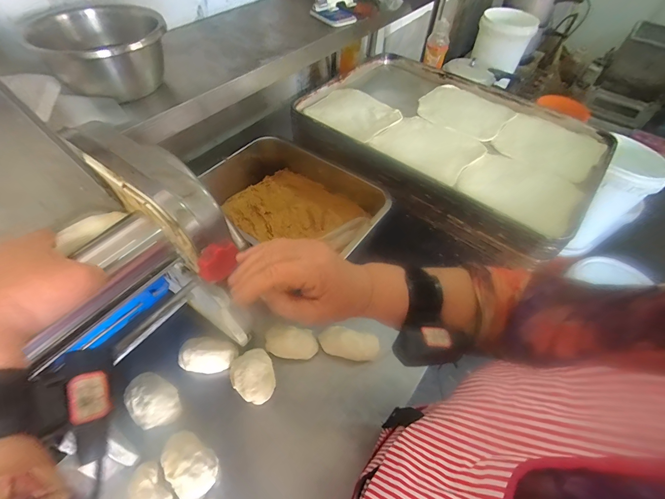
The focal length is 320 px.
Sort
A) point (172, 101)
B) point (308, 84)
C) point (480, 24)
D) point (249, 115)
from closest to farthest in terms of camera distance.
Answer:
point (172, 101), point (249, 115), point (308, 84), point (480, 24)

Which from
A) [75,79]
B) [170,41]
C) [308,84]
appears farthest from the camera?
[308,84]

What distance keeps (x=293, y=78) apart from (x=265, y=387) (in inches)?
40.21

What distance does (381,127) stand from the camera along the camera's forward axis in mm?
703

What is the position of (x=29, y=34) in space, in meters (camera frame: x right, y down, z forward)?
(-0.437, -0.311, 0.467)

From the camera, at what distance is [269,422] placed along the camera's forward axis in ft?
1.862

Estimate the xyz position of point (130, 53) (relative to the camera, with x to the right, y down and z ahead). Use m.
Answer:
(-0.314, -0.306, 0.504)

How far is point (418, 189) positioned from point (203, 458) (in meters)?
0.558

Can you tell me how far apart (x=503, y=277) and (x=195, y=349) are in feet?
1.577

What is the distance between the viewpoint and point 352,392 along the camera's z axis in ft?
1.892

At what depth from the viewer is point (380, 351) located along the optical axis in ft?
1.812

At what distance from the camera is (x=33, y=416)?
19.1 centimetres

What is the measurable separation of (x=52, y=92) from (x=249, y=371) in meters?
0.519

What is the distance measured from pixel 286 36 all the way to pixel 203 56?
0.199 m

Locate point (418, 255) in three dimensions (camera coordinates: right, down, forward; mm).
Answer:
(187, 12, 705)

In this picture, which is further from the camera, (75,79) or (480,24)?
(480,24)

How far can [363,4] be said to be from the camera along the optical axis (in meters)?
0.784

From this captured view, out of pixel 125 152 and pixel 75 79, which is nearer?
pixel 125 152

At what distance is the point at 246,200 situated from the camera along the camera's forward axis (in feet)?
2.275

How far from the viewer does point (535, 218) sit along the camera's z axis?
0.678 metres

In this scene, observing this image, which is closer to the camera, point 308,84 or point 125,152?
point 125,152

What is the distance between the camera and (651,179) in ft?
3.445

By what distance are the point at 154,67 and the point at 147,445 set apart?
1.990 feet
